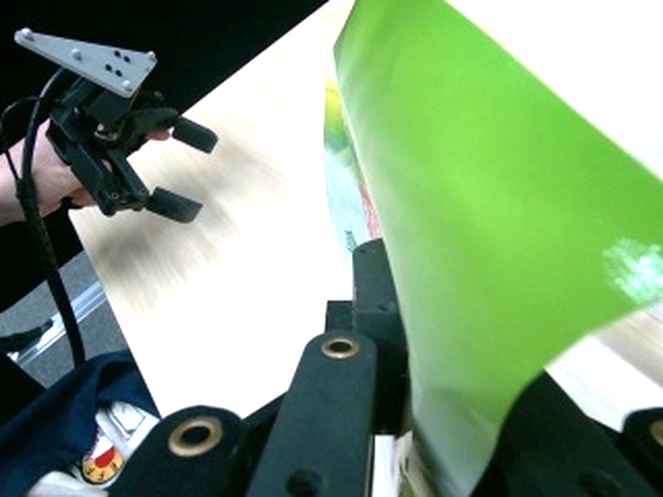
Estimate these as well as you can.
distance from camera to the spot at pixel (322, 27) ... 58.3 centimetres
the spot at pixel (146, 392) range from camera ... 35.4 centimetres
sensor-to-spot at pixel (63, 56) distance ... 31.9 centimetres
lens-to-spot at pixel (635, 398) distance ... 22.9 centimetres
